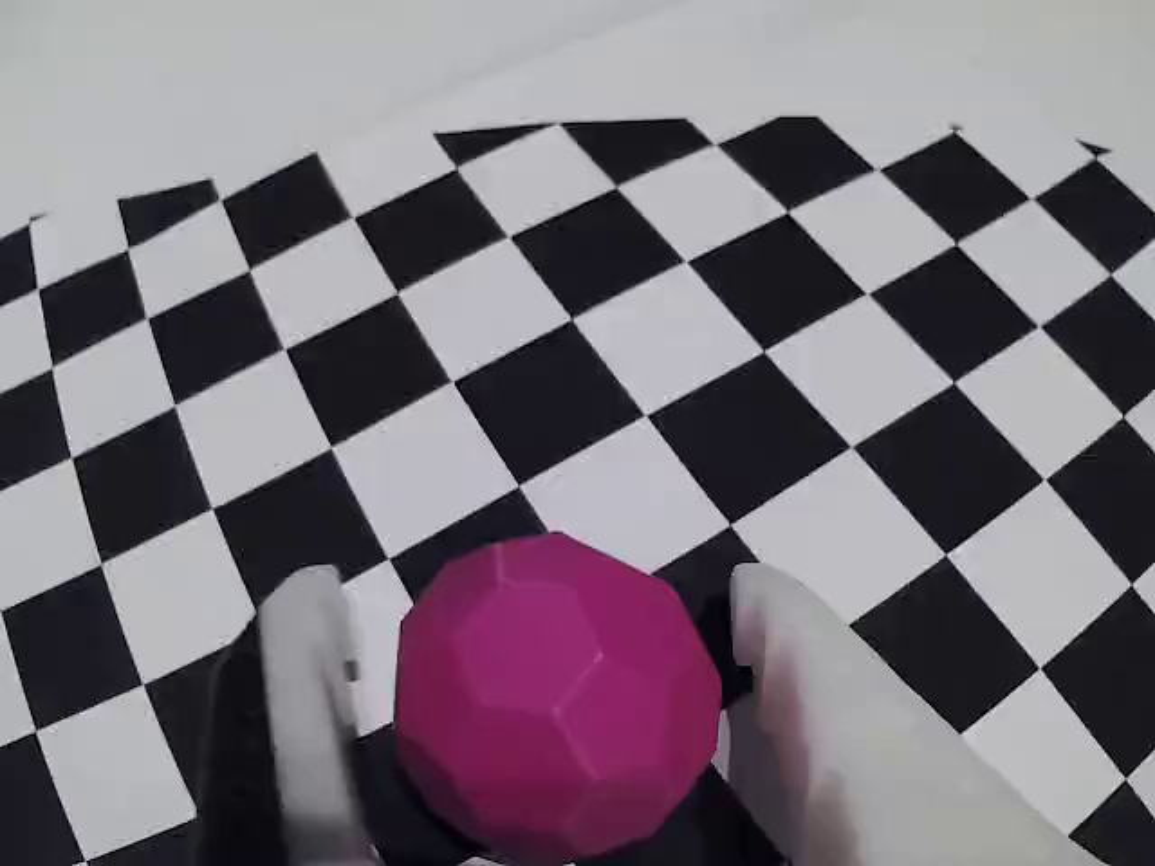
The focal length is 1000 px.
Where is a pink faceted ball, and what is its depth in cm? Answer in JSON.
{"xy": [560, 686], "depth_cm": 8.3}
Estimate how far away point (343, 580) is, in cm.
12.3
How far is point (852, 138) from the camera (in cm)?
16.6
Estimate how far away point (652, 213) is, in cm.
15.7
